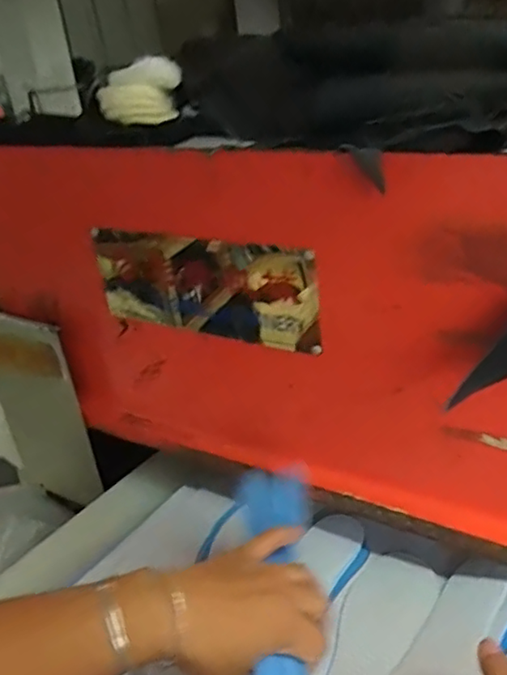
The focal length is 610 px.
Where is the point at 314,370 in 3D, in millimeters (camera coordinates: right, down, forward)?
(60, 32, 593)

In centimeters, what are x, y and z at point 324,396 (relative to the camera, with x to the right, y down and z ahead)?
(7.0, 5.8, 59.7)

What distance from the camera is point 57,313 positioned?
0.793 metres

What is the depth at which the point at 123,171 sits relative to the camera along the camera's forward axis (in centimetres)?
61.3

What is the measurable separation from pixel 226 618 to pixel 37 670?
11.3cm

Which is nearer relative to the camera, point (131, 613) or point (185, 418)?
point (131, 613)

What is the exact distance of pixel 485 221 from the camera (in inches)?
17.04

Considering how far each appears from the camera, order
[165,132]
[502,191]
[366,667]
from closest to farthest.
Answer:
[502,191] → [366,667] → [165,132]

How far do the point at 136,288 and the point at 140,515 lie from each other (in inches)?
10.58

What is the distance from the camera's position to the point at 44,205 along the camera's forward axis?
70.4 centimetres

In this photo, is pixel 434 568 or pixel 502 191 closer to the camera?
pixel 502 191

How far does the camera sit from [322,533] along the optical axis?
649mm

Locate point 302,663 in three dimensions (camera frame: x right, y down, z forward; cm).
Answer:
(3.4, 22.4, 41.4)

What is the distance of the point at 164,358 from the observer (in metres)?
0.702

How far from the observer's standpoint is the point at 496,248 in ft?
1.427

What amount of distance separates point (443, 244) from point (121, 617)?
0.339m

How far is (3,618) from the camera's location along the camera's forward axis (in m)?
0.359

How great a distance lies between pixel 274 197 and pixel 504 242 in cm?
21.4

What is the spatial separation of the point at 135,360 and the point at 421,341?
35.5cm

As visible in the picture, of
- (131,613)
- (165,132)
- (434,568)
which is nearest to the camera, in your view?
(131,613)

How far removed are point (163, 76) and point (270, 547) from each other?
47.9 cm

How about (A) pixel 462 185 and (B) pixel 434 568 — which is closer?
(A) pixel 462 185

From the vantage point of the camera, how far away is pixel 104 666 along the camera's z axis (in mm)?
363
